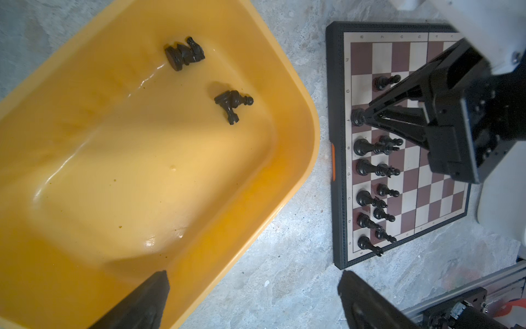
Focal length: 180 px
Q: From the camera's perspective, should a hand pushing the black pawn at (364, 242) sideways away from the gripper start on its right or left side?
A. left
B. right
A: A
Q: If the camera were rotated 180 degrees about its viewing axis, would the black pawn appear to the left of the gripper?
A. yes
B. no
A: A
Q: For someone being photographed and looking back at this camera, is the board at (371, 50) on their left or right?
A. right
B. left
A: B
